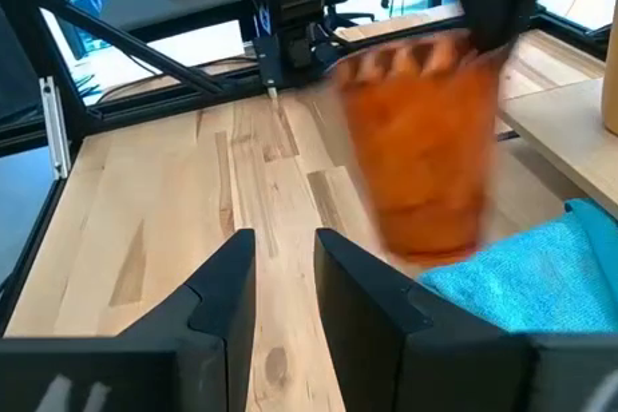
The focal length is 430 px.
Operator: To get the tool pointing straight at the blue cloth near column 571, row 277, which way do I go and by how much?
Robot: Right by 0.223 m, then down by 0.125 m
Operator: I'd like the distance from the camera to the blue cloth near column 571, row 277.
Robot: About 0.313 m
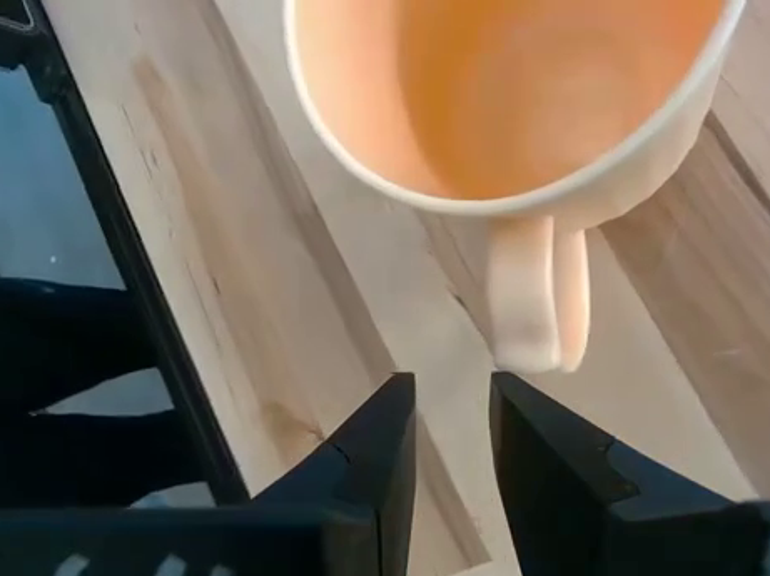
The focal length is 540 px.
Operator: To get the tool pointing straight at the mug near column 510, row 111, which way do I go and by how much?
Robot: Right by 0.024 m, then up by 0.052 m
Operator: I'd like the distance from the camera to the mug near column 510, row 111.
Robot: About 0.187 m
